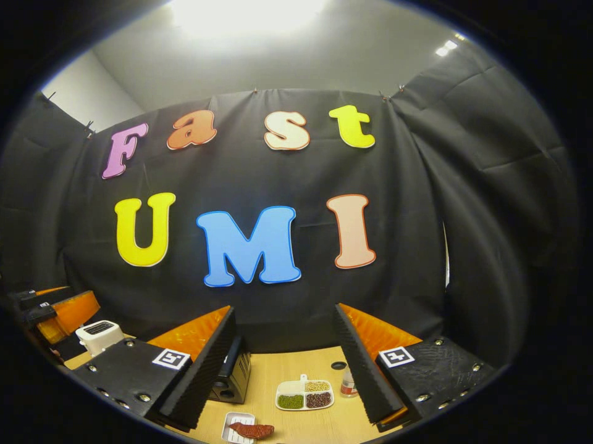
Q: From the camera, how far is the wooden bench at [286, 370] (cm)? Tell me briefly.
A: Along the camera's viewing axis, the wooden bench at [286, 370] is 47.7 cm out.
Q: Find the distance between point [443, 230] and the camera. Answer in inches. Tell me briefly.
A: The depth of point [443, 230] is 26.0 in.
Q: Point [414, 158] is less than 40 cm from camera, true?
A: no
